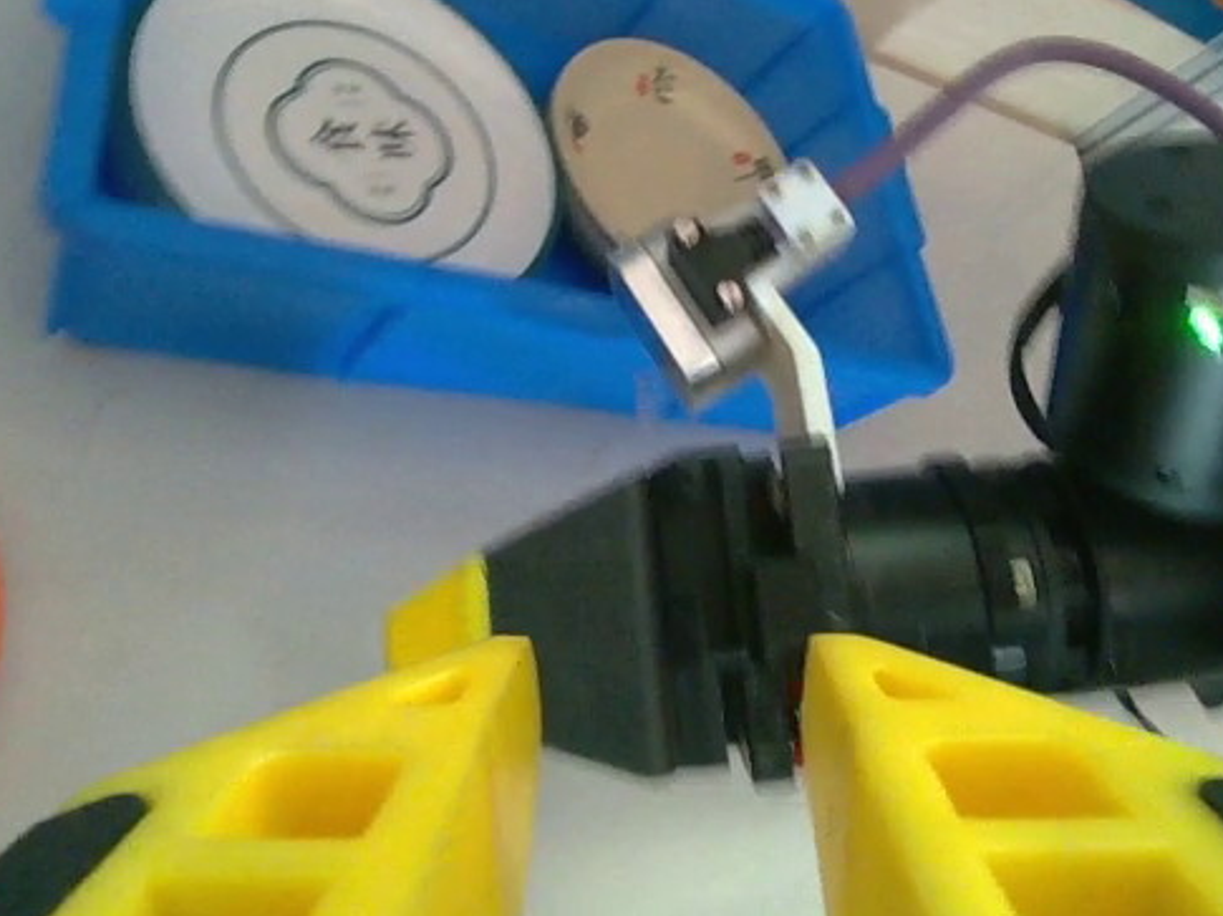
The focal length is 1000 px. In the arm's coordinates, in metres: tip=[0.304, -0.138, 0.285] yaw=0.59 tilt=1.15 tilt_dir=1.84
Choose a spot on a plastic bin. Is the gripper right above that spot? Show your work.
Plastic bin: at (354, 331)
Spot straight below the gripper: (128, 893)
Error right in the picture: about 0.019 m
Error up in the picture: about 0.167 m
Picture right, in the arm's axes = (cos(yaw), sin(yaw)) = (cos(0.59), sin(0.59)) = (0.831, 0.556)
Picture up, in the arm's axes = (-sin(yaw), cos(yaw)) = (-0.556, 0.831)
Move = error right * picture right + error up * picture up = 0.019 * (0.831, 0.556) + 0.167 * (-0.556, 0.831) = (-0.077, 0.149) m
Target = tip + move = (0.304, -0.138) + (-0.077, 0.149) = (0.227, 0.011) m
Distance to move = sqrt((-0.077)^2 + 0.149^2) = 0.168 m
Lined up (within 0.02 m)? 0.168 >= 0.02, so no
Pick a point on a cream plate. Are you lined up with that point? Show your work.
Cream plate: at (654, 142)
Spot straight below the gripper: (128, 893)
Error right in the picture: about 0.155 m
Error up in the picture: about 0.344 m
Picture right, in the arm's axes = (cos(yaw), sin(yaw)) = (cos(0.59), sin(0.59)) = (0.831, 0.556)
Picture up, in the arm's axes = (-sin(yaw), cos(yaw)) = (-0.556, 0.831)
Move = error right * picture right + error up * picture up = 0.155 * (0.831, 0.556) + 0.344 * (-0.556, 0.831) = (-0.062, 0.372) m
Target = tip + move = (0.304, -0.138) + (-0.062, 0.372) = (0.242, 0.234) m
Distance to move = sqrt((-0.062)^2 + 0.372^2) = 0.377 m
Lined up (within 0.02 m)? 0.377 >= 0.02, so no
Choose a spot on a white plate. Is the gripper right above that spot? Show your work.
White plate: at (339, 119)
Spot straight below the gripper: (128, 893)
Error right in the picture: about -0.001 m
Error up in the picture: about 0.272 m
Picture right, in the arm's axes = (cos(yaw), sin(yaw)) = (cos(0.59), sin(0.59)) = (0.831, 0.556)
Picture up, in the arm's axes = (-sin(yaw), cos(yaw)) = (-0.556, 0.831)
Move = error right * picture right + error up * picture up = -0.001 * (0.831, 0.556) + 0.272 * (-0.556, 0.831) = (-0.152, 0.225) m
Target = tip + move = (0.304, -0.138) + (-0.152, 0.225) = (0.152, 0.087) m
Distance to move = sqrt((-0.152)^2 + 0.225^2) = 0.272 m
Lined up (within 0.02 m)? 0.272 >= 0.02, so no
